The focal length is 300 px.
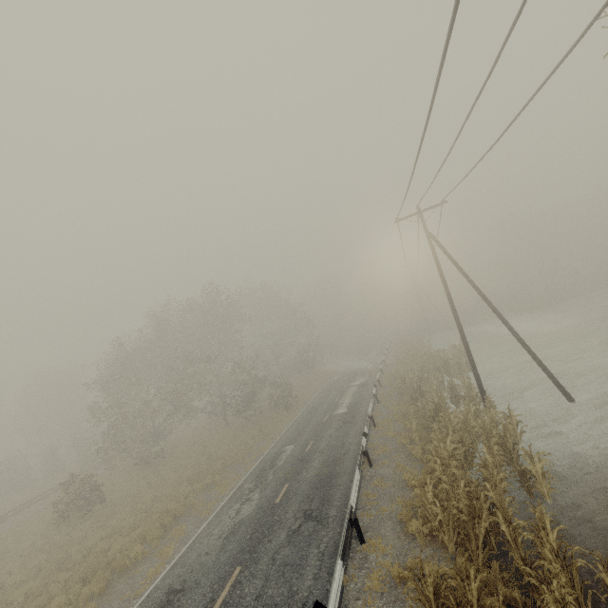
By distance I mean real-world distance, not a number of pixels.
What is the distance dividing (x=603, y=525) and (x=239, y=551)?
11.5 meters

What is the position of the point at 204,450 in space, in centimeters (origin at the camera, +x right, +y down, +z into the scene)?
(-845, 1249, 2588)

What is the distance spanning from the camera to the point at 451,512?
8734mm

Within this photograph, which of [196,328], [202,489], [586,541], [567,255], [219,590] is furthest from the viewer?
[567,255]

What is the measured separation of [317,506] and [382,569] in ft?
13.8

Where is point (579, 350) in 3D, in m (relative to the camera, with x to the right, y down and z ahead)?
(21.21, 3.54, 23.36)

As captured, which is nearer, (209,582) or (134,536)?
(209,582)

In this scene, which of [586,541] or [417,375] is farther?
[417,375]

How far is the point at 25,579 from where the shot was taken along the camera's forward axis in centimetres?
1452

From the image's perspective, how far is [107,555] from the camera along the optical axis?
14.4m

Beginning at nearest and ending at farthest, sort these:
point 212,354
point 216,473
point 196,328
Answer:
point 216,473 < point 196,328 < point 212,354

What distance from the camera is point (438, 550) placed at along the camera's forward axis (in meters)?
8.97

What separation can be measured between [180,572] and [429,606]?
9.39 metres

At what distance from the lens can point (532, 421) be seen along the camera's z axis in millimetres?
15078

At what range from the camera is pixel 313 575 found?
925cm

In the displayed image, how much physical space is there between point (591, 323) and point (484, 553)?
31868mm

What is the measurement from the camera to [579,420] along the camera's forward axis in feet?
45.4

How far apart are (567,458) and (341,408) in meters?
15.9

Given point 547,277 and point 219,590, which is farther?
point 547,277
